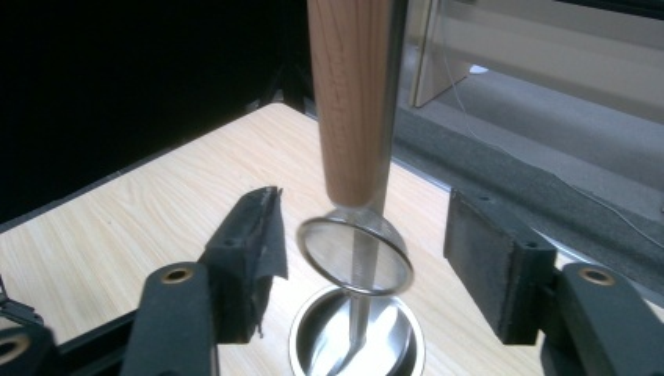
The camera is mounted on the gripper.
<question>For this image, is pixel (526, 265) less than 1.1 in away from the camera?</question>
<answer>nope</answer>
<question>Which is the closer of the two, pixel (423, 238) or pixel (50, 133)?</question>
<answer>pixel (423, 238)</answer>
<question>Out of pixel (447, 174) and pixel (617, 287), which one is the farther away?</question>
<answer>pixel (447, 174)</answer>
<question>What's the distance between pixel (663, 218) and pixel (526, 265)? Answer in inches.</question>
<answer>74.4</answer>
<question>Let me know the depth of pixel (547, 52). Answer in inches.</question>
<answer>56.2</answer>
